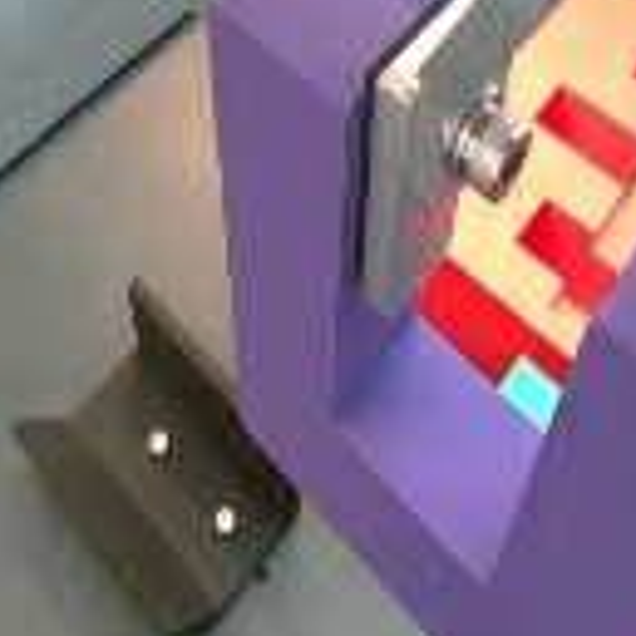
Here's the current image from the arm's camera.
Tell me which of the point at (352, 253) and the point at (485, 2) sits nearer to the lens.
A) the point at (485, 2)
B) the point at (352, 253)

A

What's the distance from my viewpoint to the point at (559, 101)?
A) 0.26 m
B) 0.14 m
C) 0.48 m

C

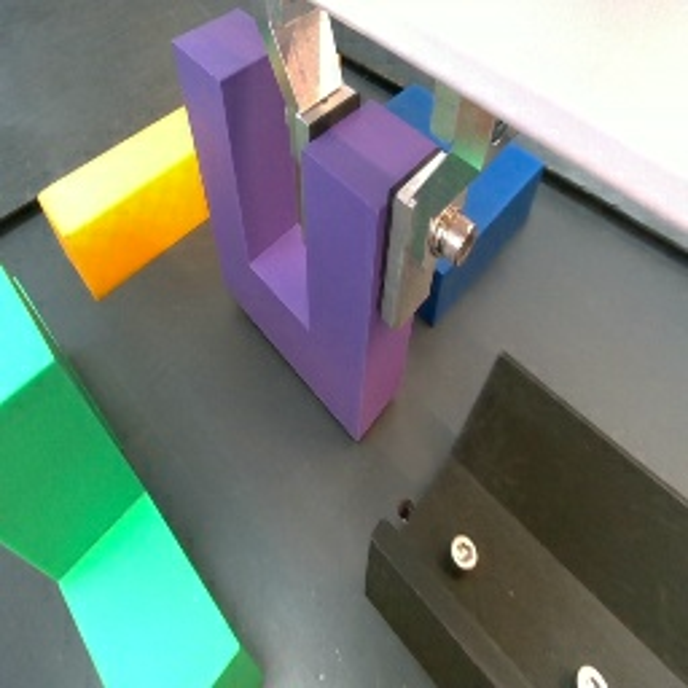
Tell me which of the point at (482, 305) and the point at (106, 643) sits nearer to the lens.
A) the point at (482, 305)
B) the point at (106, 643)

B

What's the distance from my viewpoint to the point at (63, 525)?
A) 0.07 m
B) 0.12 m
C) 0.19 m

B

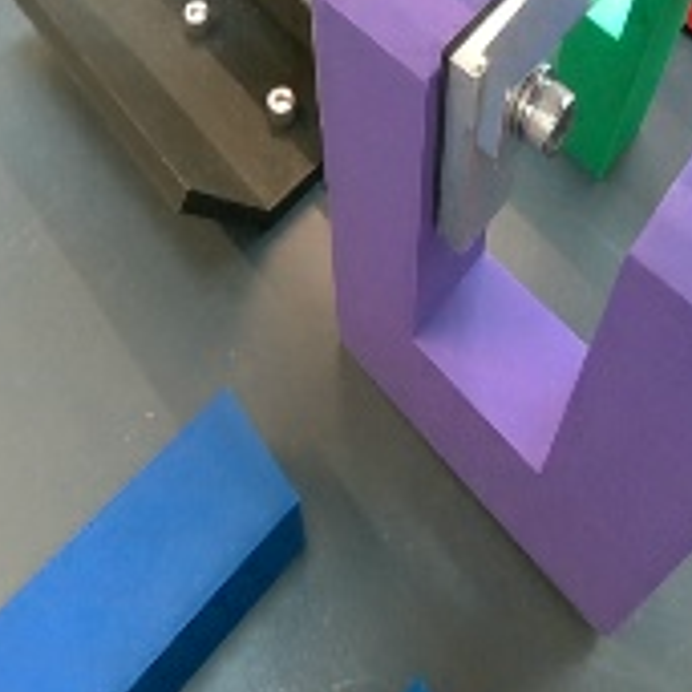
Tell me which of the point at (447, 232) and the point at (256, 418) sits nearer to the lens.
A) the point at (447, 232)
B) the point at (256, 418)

A

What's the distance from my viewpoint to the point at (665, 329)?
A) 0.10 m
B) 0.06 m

A

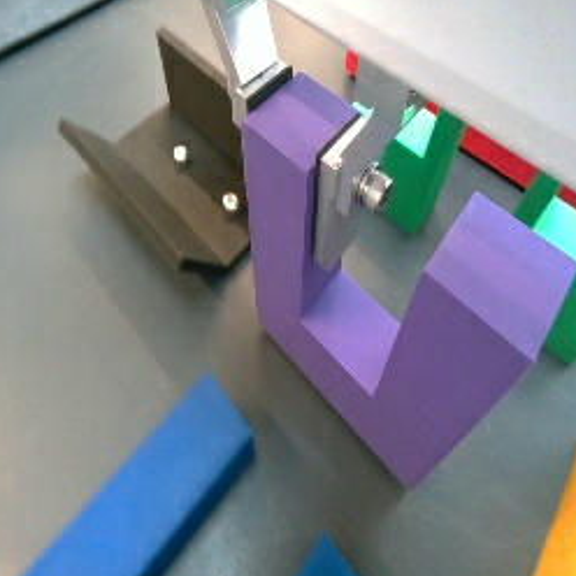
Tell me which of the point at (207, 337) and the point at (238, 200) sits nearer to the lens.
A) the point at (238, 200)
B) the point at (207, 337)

B

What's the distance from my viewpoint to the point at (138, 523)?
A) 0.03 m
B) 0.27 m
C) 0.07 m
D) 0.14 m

D

